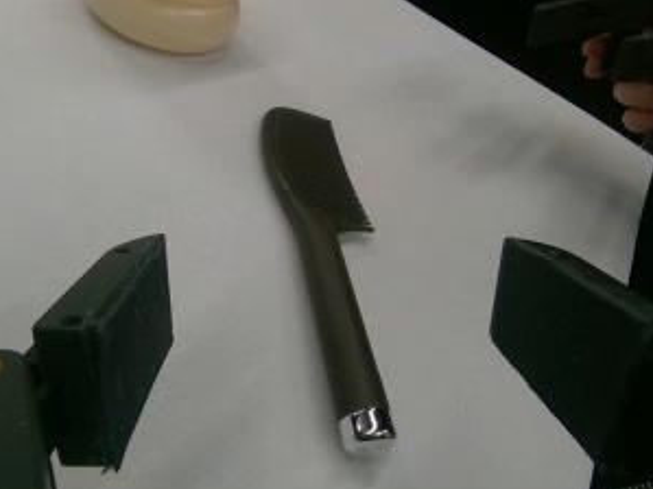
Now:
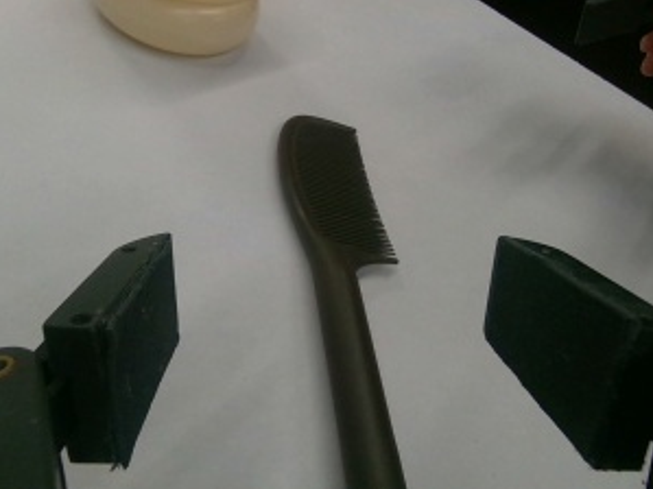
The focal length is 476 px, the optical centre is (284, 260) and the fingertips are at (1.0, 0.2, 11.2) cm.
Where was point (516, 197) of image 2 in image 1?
[481, 187]
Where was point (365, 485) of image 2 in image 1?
[351, 404]
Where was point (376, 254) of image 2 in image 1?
[355, 224]
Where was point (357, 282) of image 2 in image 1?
[338, 243]
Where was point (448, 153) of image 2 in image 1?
[417, 147]
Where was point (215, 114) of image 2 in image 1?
[201, 105]
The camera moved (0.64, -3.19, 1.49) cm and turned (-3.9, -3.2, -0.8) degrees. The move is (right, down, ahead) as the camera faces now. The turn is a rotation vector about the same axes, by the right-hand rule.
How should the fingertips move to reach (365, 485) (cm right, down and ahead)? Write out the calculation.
In image 1: (351, 404)
Lens distortion: small
Corrected for the turn = (351, 404) rotated by (3.9, 3.2, 0.8) degrees = (375, 372)
Parallax in y = 372 − 485 = -113 px
Pixels from centre = 372 − 260 = 112 px
Depth = (focal length × move down − pixels from centre × move ahead) ÷ parallax = (476 × (-3.19) − 112 × 1.49) ÷ (-113) = (-1518.44 − 166.88) ÷ (-113) = -1685.32 ÷ (-113) = 14.9 cm
Right of the camera = (x − centre x) × depth ÷ focal length = (365 − 284) × 14.9 ÷ 476 = 2.5 cm
Down from the camera = (y − centre y) × depth ÷ focal length = (485 − 260) × 14.9 ÷ 476 = 7.0 cm
From the fingertips = (right, down, depth) − fingertips = (2.5, 7.0, 14.9) − (1.0, 0.2, 11.2) = (1.5, 6.8, 3.7) cm
Between the fingers? no
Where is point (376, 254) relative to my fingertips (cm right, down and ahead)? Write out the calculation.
In image 1: (355, 224)
Lens distortion: small
Corrected for the turn = (355, 224) rotated by (3.9, 3.2, 0.8) degrees = (384, 192)
Parallax in y = 192 − 254 = -62 px
Pixels from centre = 192 − 260 = -68 px
Depth = (focal length × move down − pixels from centre × move ahead) ÷ parallax = (476 × (-3.19) − (-68) × 1.49) ÷ (-62) = (-1518.44 − (-101.32)) ÷ (-62) = -1417.12 ÷ (-62) = 22.9 cm
Right of the camera = (x − centre x) × depth ÷ focal length = (376 − 284) × 22.9 ÷ 476 = 4.4 cm
Down from the camera = (y − centre y) × depth ÷ focal length = (254 − 260) × 22.9 ÷ 476 = -0.3 cm
From the fingertips = (right, down, depth) − fingertips = (4.4, -0.3, 22.9) − (1.0, 0.2, 11.2) = (3.4, -0.5, 11.7) cm
Between the fingers? no
